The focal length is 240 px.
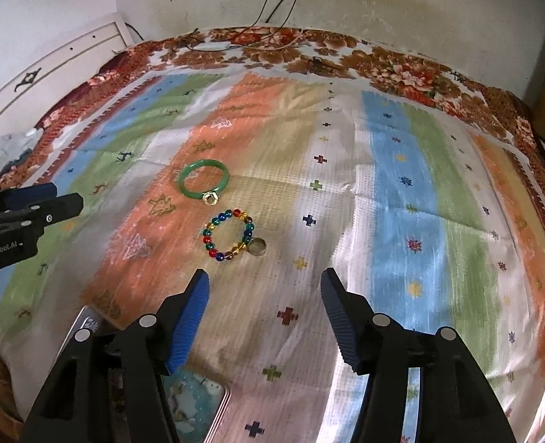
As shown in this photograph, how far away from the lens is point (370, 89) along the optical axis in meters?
0.543

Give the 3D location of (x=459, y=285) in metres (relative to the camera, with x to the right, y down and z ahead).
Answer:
(0.243, 0.084, 0.231)

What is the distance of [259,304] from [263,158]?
0.219m

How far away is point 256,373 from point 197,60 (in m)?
0.903

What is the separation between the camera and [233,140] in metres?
0.385

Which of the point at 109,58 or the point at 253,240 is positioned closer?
the point at 253,240

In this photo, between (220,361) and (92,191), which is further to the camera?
(92,191)

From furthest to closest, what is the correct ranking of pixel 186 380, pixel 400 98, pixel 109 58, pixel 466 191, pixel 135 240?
pixel 109 58, pixel 400 98, pixel 466 191, pixel 135 240, pixel 186 380

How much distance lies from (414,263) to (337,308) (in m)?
0.216

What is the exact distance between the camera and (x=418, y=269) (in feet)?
0.809

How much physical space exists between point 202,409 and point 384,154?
0.429 metres

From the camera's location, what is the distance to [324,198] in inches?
12.02

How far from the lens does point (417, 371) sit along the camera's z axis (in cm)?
17.5

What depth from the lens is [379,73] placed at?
0.611 m

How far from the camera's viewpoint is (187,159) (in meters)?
0.359

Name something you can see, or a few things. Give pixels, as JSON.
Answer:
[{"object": "multicoloured bead bracelet", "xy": [208, 241]}, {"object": "silver ring", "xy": [258, 246]}, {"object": "small gold ring", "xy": [210, 197]}, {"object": "metal tin", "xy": [83, 324]}]

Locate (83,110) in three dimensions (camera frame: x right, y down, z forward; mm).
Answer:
(-595, -347, 512)

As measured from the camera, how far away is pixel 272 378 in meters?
0.179
